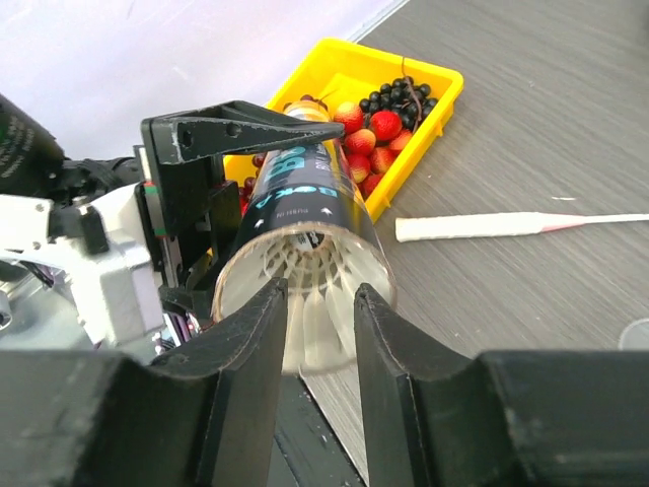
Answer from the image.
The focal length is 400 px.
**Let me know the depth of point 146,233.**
Roughly 20.7 centimetres

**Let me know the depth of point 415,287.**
Roughly 47.6 centimetres

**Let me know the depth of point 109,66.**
Roughly 56.8 centimetres

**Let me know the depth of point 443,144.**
Roughly 53.7 centimetres

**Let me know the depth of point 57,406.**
Roughly 3.2 centimetres

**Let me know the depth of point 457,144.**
Roughly 53.0 centimetres

